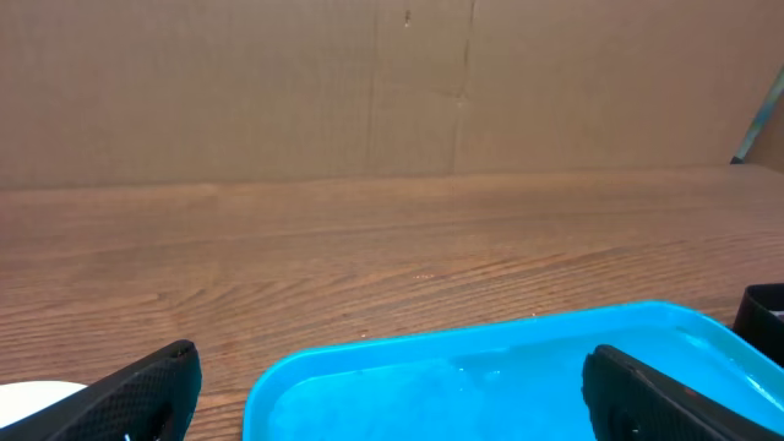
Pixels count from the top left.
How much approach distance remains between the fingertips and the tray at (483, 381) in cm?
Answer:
14.8
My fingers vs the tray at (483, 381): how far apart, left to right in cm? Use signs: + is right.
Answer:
6.9
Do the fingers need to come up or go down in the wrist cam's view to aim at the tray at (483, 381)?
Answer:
down
